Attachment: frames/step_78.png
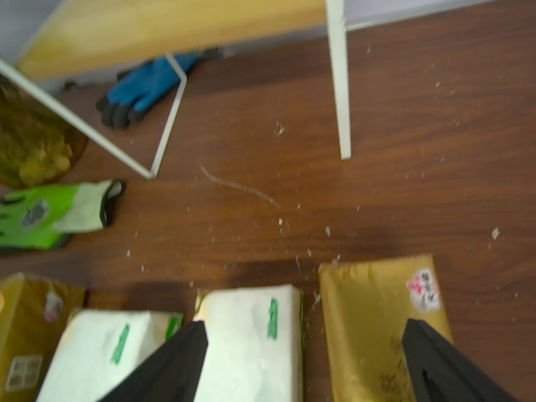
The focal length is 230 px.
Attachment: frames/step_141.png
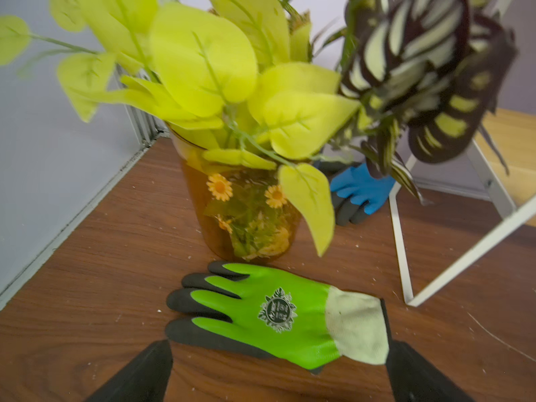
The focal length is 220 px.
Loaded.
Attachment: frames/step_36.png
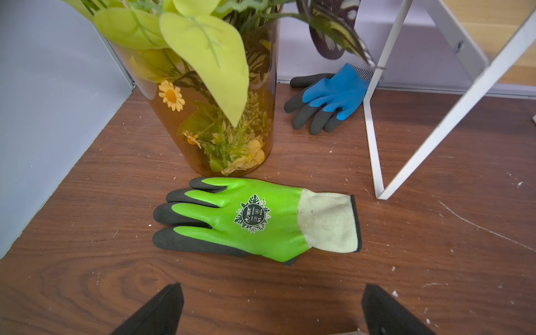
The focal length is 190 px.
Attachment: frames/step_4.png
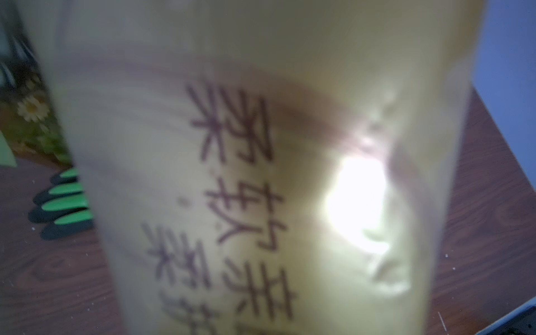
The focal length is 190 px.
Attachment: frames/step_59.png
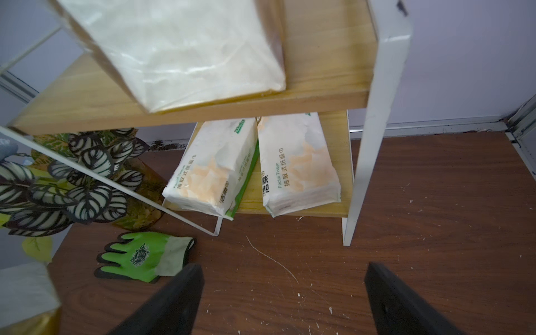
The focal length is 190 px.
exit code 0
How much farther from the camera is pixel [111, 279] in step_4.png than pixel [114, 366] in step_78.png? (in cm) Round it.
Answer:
7
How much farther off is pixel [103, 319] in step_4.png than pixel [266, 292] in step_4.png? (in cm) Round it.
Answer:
12
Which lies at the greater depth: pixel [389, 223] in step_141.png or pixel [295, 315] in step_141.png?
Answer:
pixel [389, 223] in step_141.png
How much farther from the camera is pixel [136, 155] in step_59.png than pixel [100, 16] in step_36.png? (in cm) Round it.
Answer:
20
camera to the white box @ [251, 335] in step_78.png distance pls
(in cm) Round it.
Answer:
18
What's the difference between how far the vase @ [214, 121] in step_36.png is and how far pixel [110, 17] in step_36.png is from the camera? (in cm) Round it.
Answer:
7
